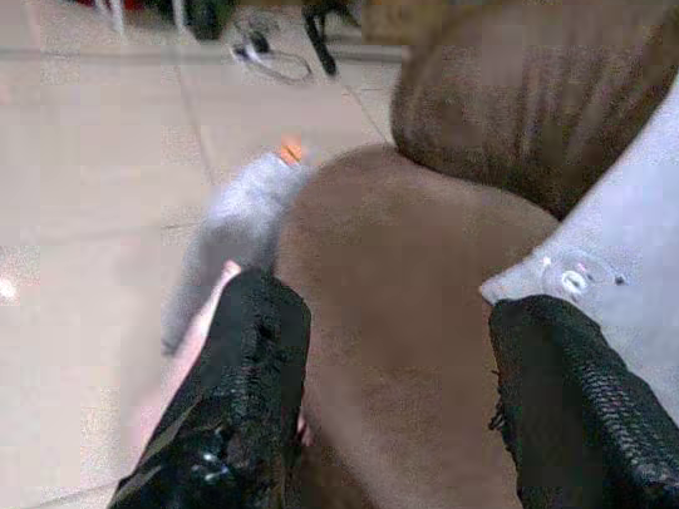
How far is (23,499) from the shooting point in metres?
0.832

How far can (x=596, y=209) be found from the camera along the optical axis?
0.607 metres

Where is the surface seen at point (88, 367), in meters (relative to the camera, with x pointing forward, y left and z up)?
(0.994, 0.475, -0.216)

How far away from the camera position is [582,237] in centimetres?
59.8

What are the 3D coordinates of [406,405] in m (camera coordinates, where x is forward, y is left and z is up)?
(0.561, -0.074, -0.167)

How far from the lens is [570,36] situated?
787 mm

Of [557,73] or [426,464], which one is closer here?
[426,464]

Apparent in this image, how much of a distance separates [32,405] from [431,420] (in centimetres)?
75.7

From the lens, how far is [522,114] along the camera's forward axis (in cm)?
83.4

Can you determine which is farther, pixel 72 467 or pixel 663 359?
pixel 72 467

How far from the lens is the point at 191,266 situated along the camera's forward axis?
900mm

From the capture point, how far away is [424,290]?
2.215 feet

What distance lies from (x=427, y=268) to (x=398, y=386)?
18.9 centimetres

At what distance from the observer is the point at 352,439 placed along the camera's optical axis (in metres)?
0.549

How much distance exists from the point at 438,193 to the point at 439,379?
0.364 metres

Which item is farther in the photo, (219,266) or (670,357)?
(219,266)

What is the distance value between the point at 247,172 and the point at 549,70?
20.14 inches

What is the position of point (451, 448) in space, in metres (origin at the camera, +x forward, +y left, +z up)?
(0.533, -0.118, -0.204)

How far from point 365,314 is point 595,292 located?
269 mm

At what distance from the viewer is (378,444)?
0.537 meters

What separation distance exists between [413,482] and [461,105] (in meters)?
0.593
